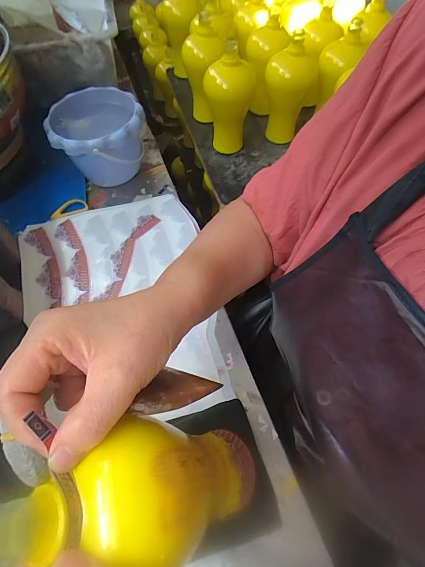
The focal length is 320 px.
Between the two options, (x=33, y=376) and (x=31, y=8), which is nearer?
(x=33, y=376)

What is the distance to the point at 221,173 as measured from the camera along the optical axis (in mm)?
704

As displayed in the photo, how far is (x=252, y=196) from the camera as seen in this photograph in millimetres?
334

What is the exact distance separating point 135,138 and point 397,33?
0.403 metres

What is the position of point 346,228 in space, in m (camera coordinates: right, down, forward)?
(0.101, -0.041, 0.237)

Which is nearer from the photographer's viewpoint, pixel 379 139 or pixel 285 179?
pixel 379 139

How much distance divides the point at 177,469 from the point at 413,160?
23.3 centimetres

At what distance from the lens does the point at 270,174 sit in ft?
1.054

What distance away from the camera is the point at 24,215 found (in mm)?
577

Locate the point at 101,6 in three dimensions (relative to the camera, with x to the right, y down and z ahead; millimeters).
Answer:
(-236, -589, 670)

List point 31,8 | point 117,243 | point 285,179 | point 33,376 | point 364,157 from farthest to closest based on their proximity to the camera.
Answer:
point 31,8 → point 117,243 → point 285,179 → point 364,157 → point 33,376

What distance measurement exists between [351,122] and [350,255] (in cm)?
9.4

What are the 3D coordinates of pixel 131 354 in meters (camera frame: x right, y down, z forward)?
(-0.046, 0.040, 0.178)

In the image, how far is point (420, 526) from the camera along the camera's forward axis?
211mm

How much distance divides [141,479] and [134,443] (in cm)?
1.8

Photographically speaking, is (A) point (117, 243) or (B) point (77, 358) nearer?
(B) point (77, 358)

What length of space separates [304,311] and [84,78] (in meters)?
0.723

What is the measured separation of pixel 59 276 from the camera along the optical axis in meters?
0.496

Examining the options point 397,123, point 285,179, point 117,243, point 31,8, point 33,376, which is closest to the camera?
point 33,376

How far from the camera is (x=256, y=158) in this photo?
0.732 meters

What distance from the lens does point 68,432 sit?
0.536ft

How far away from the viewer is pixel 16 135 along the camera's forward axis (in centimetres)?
51.3

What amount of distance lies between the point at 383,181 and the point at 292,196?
87 mm
